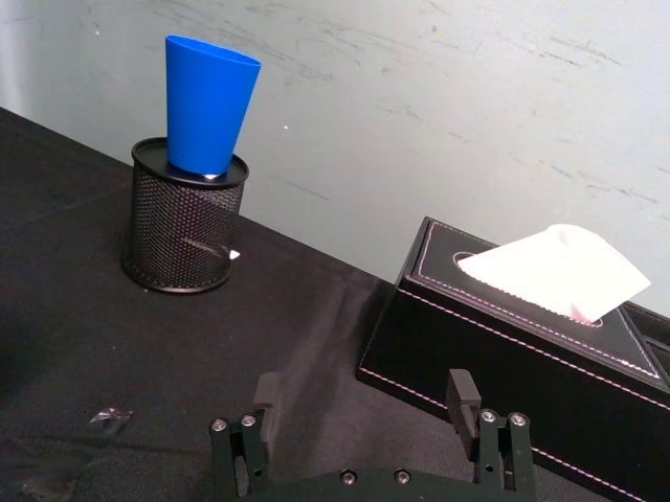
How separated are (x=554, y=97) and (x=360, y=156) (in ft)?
0.932

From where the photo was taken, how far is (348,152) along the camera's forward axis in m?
0.672

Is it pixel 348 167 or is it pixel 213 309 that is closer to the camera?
pixel 213 309

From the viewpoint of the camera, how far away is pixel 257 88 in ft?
2.247

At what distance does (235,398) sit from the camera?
0.259 metres

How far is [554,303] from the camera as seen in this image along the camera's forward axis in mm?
290

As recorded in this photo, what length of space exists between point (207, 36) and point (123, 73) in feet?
0.672

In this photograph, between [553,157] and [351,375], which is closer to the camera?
[351,375]

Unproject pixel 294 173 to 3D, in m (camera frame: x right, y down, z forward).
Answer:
(-0.069, -0.137, 0.720)

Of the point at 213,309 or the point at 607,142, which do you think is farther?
the point at 607,142

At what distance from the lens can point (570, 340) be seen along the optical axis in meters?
0.258

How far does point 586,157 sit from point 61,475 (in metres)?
0.644

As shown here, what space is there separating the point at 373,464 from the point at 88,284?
9.38 inches

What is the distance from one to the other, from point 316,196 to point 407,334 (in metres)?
0.476

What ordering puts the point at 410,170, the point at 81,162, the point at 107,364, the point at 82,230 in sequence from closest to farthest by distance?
the point at 107,364
the point at 82,230
the point at 81,162
the point at 410,170

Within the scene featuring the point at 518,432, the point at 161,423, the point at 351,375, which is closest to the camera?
the point at 518,432

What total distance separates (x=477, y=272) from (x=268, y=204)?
526mm

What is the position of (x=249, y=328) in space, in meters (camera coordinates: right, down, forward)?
(-0.065, 0.060, 0.317)

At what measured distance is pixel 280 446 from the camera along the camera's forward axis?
9.45 inches

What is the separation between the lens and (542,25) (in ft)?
1.708

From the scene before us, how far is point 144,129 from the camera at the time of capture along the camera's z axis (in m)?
0.794

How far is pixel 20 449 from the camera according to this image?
197 mm

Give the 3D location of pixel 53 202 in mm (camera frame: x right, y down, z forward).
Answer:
(-261, -46, 380)
